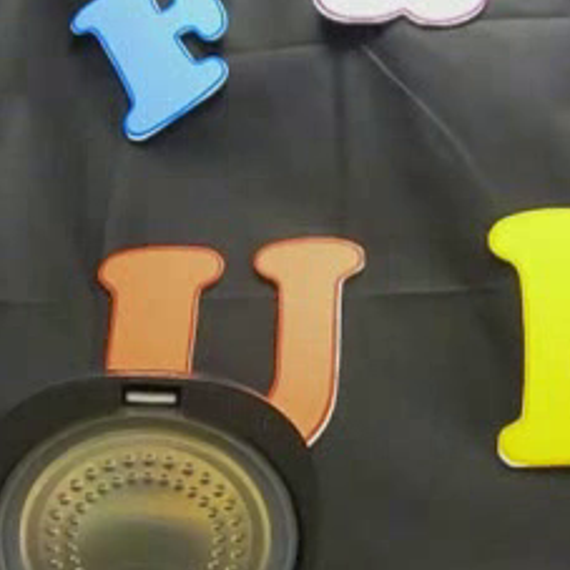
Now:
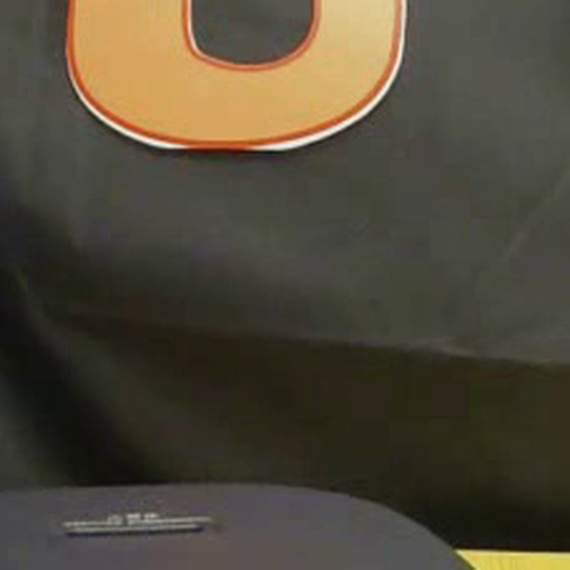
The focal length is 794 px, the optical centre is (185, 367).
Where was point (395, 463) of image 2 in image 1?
out of view
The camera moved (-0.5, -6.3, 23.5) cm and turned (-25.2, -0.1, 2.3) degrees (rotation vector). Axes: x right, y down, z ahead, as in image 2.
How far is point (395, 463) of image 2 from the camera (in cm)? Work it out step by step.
In image 1: out of view, so can't triangulate
Estimated depth ≈ 60.3 cm
